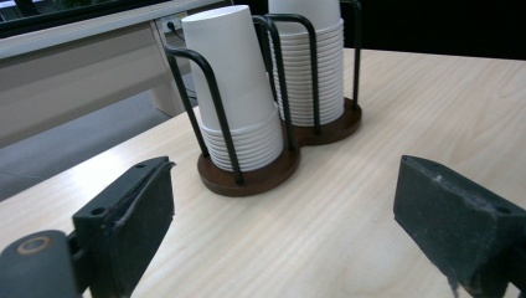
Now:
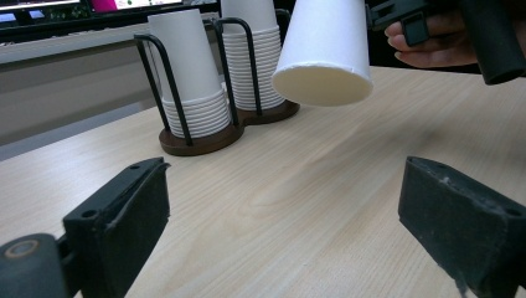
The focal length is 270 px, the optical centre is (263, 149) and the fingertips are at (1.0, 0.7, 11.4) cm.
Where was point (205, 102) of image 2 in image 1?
[257, 130]
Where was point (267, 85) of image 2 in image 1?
[329, 95]
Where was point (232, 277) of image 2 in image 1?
out of view
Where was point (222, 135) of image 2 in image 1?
[278, 169]
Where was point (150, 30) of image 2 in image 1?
[188, 42]
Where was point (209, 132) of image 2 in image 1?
[261, 163]
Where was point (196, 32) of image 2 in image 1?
[248, 40]
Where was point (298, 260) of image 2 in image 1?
out of view
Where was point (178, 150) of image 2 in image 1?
[226, 190]
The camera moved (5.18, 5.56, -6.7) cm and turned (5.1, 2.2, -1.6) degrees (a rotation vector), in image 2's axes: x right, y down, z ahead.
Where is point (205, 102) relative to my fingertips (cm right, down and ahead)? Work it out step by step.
Match in image 1: (257, 130)
Lens distortion: small
Without the rotation = (257, 130) rotated by (-5.1, -2.2, 1.6) degrees = (247, 154)
Disparity in y = 154 - 102 = 52 px
Pixels from centre = 154 - 149 = 5 px
Depth = (focal length * move down - pixels from centre * move ahead) / disparity = (270 * 5.56 - 5 * (-6.7)) / 52 = (1501.2 - (-33.5)) / 52 = 1534.7 / 52 = 29.5 cm
Right of the camera = (x - centre x) * depth / focal length = (205 - 263) * 29.5 / 270 = -6.3 cm
Down from the camera = (y - centre y) * depth / focal length = (102 - 149) * 29.5 / 270 = -5.1 cm
From the fingertips = (right, down, depth) - fingertips = (-6.3, -5.1, 29.5) - (1.0, 0.7, 11.4) = (-7.3, -5.8, 18.1) cm
Would closing now pinch that exact spot? no
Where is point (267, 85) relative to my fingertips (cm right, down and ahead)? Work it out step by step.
Match in image 1: (329, 95)
Lens distortion: small
Without the rotation = (329, 95) rotated by (-5.1, -2.2, 1.6) degrees = (318, 122)
Disparity in x = 318 - 267 = 51 px
Pixels from centre = 318 - 263 = 55 px
Depth = (focal length * move right - pixels from centre * move ahead) / disparity = (270 * 5.18 - 55 * (-6.7)) / 51 = (1398.6 - (-368.5)) / 51 = 1767.1 / 51 = 34.6 cm
Right of the camera = (x - centre x) * depth / focal length = (267 - 263) * 34.6 / 270 = 0.5 cm
Down from the camera = (y - centre y) * depth / focal length = (85 - 149) * 34.6 / 270 = -8.2 cm
From the fingertips = (right, down, depth) - fingertips = (0.5, -8.2, 34.6) - (1.0, 0.7, 11.4) = (-0.5, -8.9, 23.2) cm
Would closing now pinch that exact spot? no
